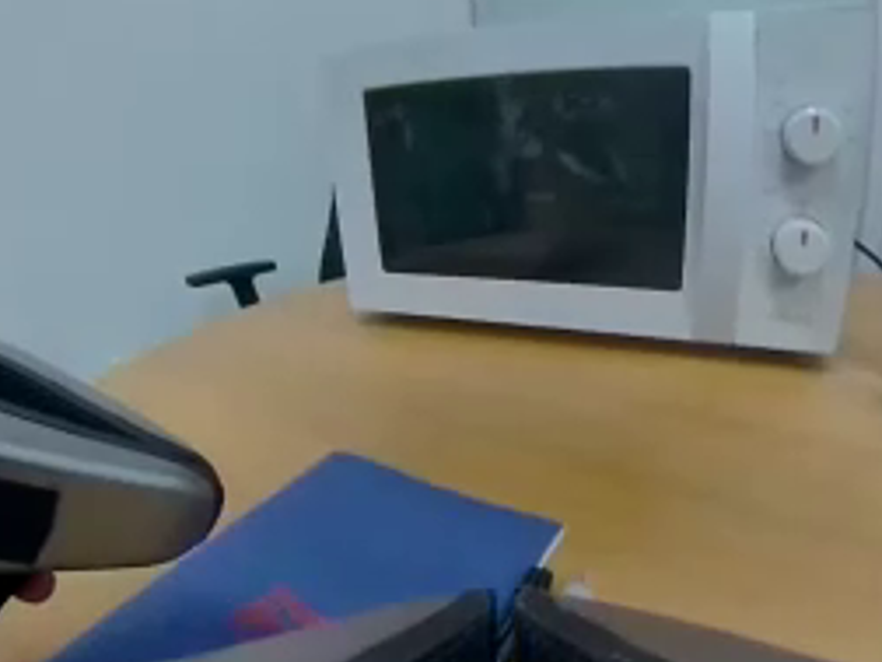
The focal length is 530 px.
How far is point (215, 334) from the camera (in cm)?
51.8
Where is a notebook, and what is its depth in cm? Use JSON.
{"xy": [355, 537], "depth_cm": 24.0}
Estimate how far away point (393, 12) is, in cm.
138.6
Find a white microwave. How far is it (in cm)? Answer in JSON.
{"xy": [666, 183], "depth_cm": 36.5}
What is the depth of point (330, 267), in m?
1.439
